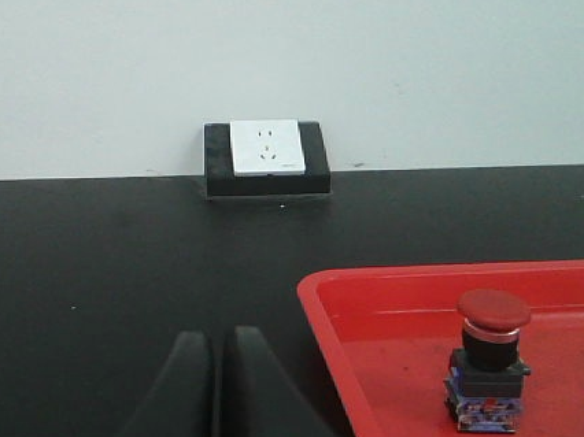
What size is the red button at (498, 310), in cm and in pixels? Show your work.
Physical size ≈ 3.8 cm
Opposite edges: (458, 310), (529, 310)
Size in pixels = 529 − 458 = 71 px
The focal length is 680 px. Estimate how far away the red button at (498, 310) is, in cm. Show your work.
Depth = focal length × physical size ÷ size in pixels = 680 × 3.8 ÷ 71 = 36.4 cm
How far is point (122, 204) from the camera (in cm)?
77.7
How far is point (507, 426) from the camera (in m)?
0.387
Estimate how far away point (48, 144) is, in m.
0.857
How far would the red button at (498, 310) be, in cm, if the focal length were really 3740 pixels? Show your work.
Depth = focal length × physical size ÷ size in pixels = 3740 × 3.8 ÷ 71 = 200.2 cm
